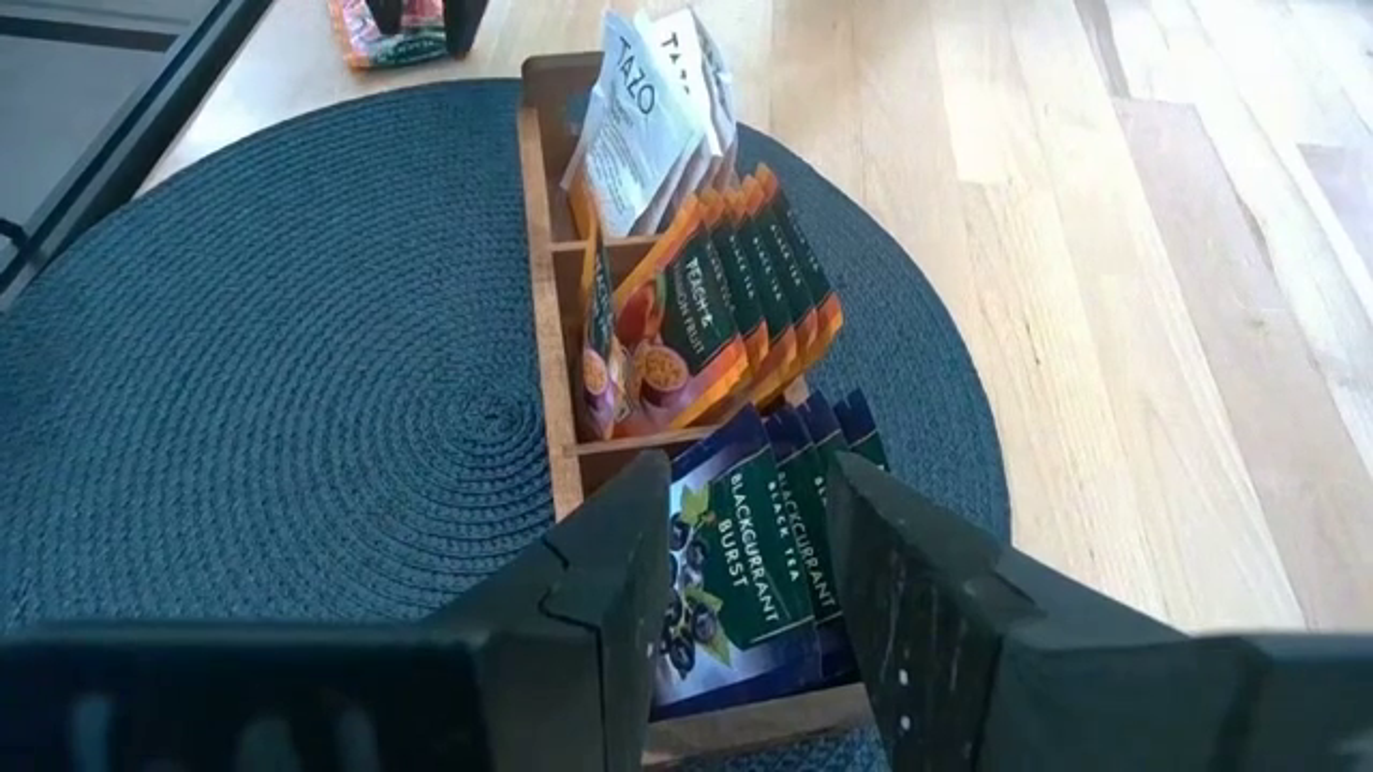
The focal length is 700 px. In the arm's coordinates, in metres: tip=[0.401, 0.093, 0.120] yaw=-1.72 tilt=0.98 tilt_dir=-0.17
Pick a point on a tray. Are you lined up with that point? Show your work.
Tray: at (760, 725)
Going straight down, the gripper lands at: (721, 633)
Error right in the picture ≈ 0.008 m
Error up in the picture ≈ -0.020 m
Picture right, in the arm's axes = (cos(yaw), sin(yaw)) = (cos(-1.72), sin(-1.72)) = (-0.149, -0.989)
Picture up, in the arm's axes = (-sin(yaw), cos(yaw)) = (0.989, -0.149)
Move = error right * picture right + error up * picture up = 0.008 * (-0.149, -0.989) + (-0.020) * (0.989, -0.149) = (-0.021, -0.005) m
New position = tip + move = (0.401, 0.093) + (-0.021, -0.005) = (0.380, 0.088) m
Length of the move = sqrt((-0.021)^2 + (-0.005)^2) = 0.022 m
Lined up (within 0.02 m)? 0.022 >= 0.02, so no
